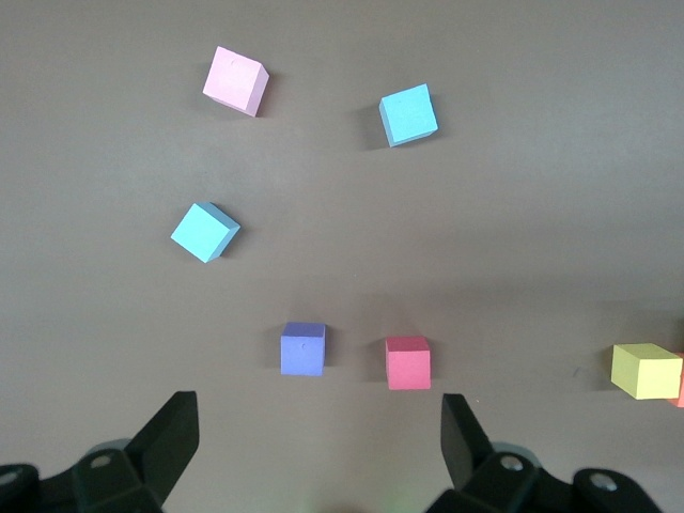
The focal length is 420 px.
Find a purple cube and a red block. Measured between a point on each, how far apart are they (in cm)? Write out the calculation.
Purple cube: at (301, 348), depth ≈ 59.6 cm
Red block: at (406, 362), depth ≈ 59.4 cm
Gap in the image plane ≈ 15.2 cm
Depth gap = 59.6 - 59.4 = 0.2 cm
Distance = sqrt(gap in the image plane^2 + depth gap^2) = sqrt(15.2^2 + 0.2^2) = 15.2 cm
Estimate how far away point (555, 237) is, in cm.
62.2
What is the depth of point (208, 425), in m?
0.683
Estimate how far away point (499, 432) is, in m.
0.677
